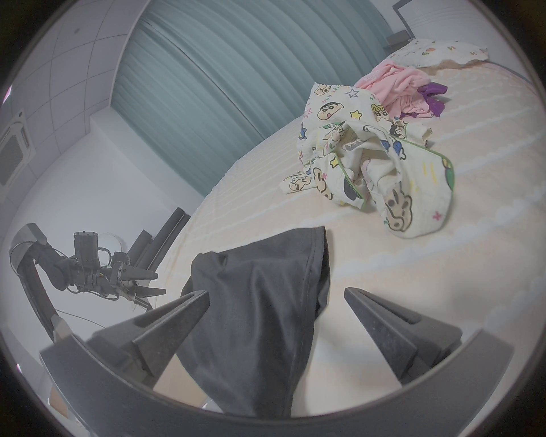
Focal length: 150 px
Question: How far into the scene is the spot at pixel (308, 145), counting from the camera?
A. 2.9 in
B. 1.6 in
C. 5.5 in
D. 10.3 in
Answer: D

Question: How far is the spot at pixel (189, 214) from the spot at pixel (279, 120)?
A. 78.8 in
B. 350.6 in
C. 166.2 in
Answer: A

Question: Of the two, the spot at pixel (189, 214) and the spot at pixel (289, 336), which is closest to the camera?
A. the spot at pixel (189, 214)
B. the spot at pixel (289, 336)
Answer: B

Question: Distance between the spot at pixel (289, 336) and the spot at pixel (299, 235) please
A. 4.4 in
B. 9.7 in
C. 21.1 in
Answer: A

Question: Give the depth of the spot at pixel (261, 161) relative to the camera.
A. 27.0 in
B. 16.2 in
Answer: A

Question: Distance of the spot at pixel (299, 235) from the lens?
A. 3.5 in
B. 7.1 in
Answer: B

